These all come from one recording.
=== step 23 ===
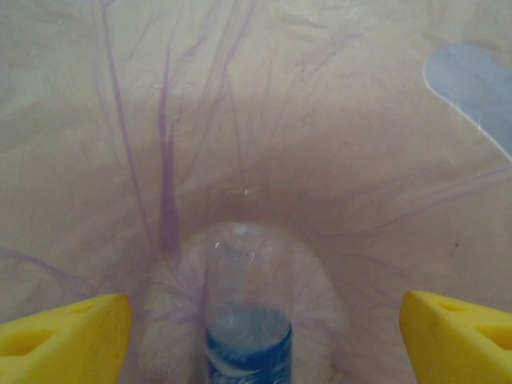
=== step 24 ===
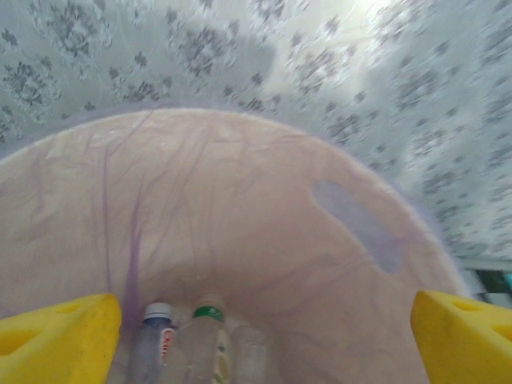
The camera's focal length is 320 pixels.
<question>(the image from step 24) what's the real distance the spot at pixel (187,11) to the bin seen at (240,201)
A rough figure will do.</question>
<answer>It's about 174 mm.</answer>
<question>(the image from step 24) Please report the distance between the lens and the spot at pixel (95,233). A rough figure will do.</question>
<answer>About 248 mm from the camera.</answer>
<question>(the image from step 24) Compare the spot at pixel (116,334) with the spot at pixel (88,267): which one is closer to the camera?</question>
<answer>The spot at pixel (116,334) is nearer the lens.</answer>
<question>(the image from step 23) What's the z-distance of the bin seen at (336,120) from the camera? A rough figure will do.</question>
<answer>Around 211 mm.</answer>
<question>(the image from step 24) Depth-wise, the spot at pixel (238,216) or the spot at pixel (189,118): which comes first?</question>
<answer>The spot at pixel (189,118) is nearer.</answer>
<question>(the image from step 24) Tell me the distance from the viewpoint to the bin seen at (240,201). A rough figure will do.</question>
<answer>Maybe 289 mm.</answer>
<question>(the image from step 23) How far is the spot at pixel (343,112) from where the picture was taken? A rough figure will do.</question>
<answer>The camera is 204 mm from the spot at pixel (343,112).</answer>
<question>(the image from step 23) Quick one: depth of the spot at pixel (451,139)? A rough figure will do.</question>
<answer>Estimated at 170 mm.</answer>
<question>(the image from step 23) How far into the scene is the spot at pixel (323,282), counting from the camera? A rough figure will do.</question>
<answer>I'd say 293 mm.</answer>
